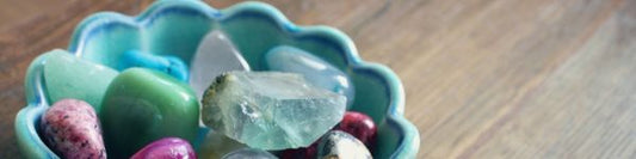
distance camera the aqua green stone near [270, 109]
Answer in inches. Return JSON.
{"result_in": 15.5}
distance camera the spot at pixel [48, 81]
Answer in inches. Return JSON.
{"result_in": 16.0}
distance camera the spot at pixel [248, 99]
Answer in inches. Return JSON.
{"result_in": 15.5}
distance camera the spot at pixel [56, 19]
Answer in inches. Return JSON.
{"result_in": 18.8}
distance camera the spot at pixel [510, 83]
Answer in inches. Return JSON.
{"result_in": 18.9}
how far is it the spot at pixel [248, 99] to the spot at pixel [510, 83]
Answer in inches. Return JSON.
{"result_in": 4.5}
